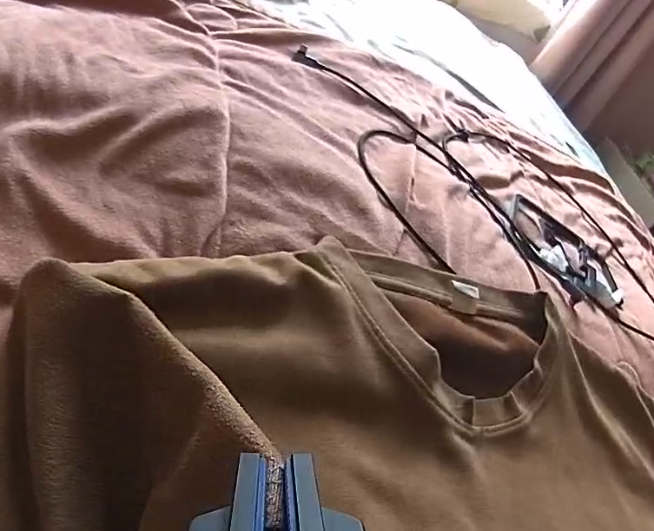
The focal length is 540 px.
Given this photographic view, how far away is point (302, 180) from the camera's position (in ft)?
1.15

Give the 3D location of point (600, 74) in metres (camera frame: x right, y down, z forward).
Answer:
(0.789, -0.564, 1.332)

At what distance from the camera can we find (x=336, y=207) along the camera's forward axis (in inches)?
13.92

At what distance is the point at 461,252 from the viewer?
393 millimetres

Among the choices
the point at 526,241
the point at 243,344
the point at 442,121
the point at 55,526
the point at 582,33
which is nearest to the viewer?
the point at 55,526

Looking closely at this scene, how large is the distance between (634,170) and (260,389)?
148.6 centimetres

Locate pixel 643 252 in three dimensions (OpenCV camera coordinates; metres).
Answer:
(0.464, -0.031, 0.690)

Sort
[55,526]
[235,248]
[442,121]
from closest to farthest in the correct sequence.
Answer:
[55,526] → [235,248] → [442,121]

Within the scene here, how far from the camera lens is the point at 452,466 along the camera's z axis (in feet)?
0.90

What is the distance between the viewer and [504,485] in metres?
0.29

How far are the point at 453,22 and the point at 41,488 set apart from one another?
115.9cm

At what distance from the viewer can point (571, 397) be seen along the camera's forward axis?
0.36 meters

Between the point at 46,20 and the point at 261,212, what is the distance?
23.5 centimetres

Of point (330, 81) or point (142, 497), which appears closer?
point (142, 497)

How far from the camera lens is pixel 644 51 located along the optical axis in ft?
4.10

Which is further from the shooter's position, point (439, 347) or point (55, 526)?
point (439, 347)

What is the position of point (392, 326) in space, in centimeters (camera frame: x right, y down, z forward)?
(3.6, 3.4, 29.6)

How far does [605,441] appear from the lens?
0.36 meters

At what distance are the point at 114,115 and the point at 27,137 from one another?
0.186 ft

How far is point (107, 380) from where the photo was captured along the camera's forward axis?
18.1 cm

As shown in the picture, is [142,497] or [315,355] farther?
[315,355]

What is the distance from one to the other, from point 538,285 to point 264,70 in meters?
0.30

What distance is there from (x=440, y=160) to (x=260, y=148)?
210 mm
